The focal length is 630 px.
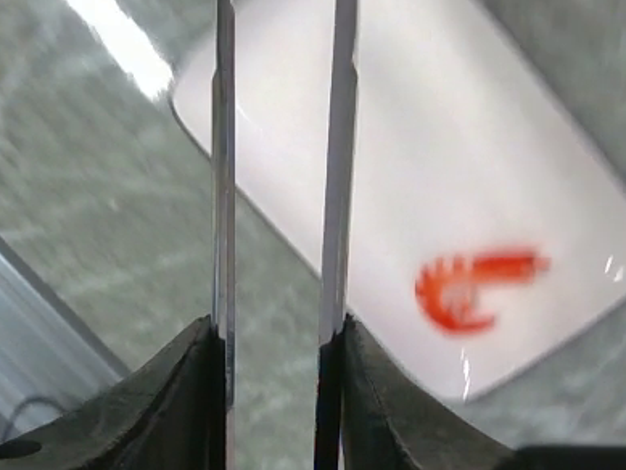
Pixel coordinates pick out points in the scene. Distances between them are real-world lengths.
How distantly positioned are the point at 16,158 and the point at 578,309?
341 millimetres

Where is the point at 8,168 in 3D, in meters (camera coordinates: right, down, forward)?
(-0.188, -0.041, 0.387)

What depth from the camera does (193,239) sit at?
38.8cm

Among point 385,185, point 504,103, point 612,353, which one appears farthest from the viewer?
point 612,353

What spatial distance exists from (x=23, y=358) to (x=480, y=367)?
0.30m

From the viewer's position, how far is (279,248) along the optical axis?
385mm

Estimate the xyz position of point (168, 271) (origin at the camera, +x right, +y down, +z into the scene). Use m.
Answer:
(-0.091, 0.023, 0.395)

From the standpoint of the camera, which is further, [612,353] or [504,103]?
[612,353]

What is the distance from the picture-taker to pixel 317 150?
354 millimetres

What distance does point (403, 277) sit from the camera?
1.212ft

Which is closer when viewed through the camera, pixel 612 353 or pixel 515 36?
pixel 515 36

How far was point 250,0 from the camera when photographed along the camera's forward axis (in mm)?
329

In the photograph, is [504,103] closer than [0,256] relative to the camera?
Yes

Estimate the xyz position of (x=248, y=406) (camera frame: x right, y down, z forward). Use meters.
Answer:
(-0.043, 0.114, 0.416)

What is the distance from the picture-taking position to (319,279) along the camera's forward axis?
1.259 ft

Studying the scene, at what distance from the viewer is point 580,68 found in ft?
1.13

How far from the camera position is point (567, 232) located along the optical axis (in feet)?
1.14

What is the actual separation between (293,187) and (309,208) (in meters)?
0.01

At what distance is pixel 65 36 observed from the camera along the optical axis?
0.36 meters

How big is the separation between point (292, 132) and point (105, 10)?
0.416 ft

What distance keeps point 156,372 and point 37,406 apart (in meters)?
0.37

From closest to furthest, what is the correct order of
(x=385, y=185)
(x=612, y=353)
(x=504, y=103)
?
(x=504, y=103) < (x=385, y=185) < (x=612, y=353)

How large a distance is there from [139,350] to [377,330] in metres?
0.16
